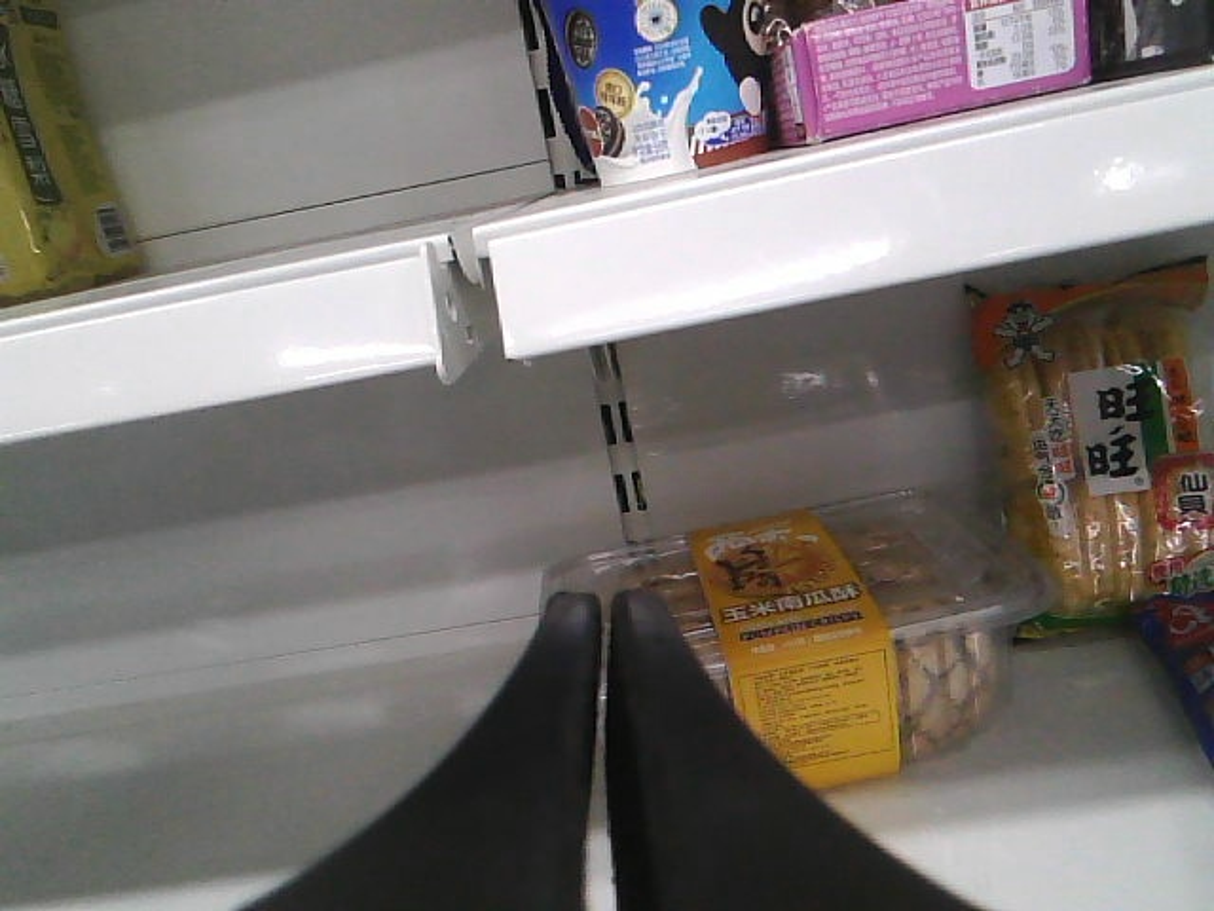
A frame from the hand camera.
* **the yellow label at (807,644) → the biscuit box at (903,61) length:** 24.9 centimetres
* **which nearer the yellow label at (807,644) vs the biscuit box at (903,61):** The biscuit box
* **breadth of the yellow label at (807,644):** 7.3 centimetres
